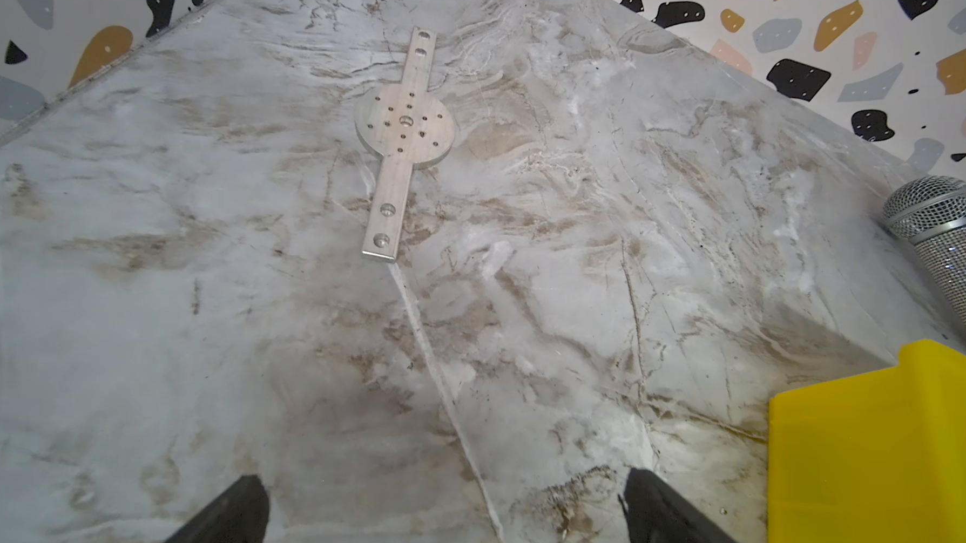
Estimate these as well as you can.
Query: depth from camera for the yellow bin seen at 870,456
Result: From the viewpoint of this photo, the yellow bin seen at 870,456 is 16.0 cm away.
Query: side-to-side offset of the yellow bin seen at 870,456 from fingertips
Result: The left/right displacement of the yellow bin seen at 870,456 relative to the tool tip is 18.8 cm right.
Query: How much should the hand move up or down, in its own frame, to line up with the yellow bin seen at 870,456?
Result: The up/down offset of the yellow bin seen at 870,456 from the tool axis, in the gripper frame, is 4.7 cm down.
